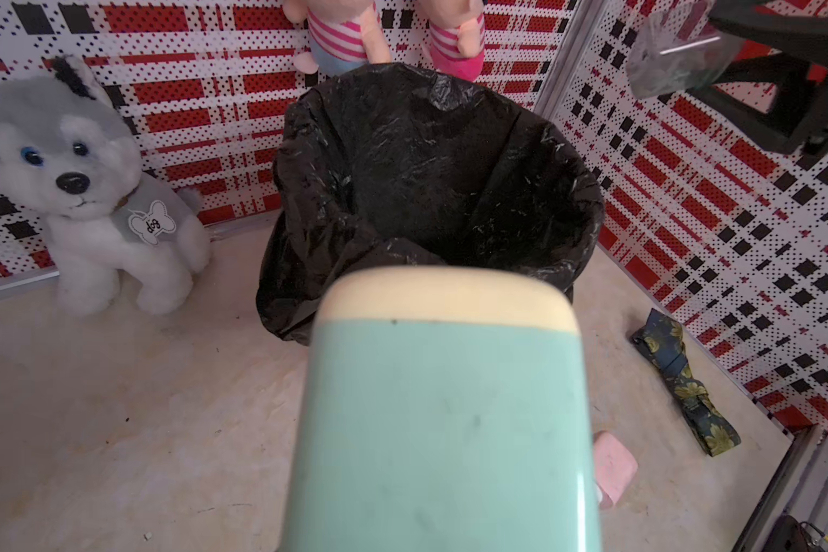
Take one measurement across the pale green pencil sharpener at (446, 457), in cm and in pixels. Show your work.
Actual size ≈ 4.9 cm
Edges: (294, 457), (591, 457)
Size in the image = 591 - 294 = 297 px
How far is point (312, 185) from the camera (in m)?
0.212
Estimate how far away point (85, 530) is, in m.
0.329
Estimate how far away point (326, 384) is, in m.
0.061
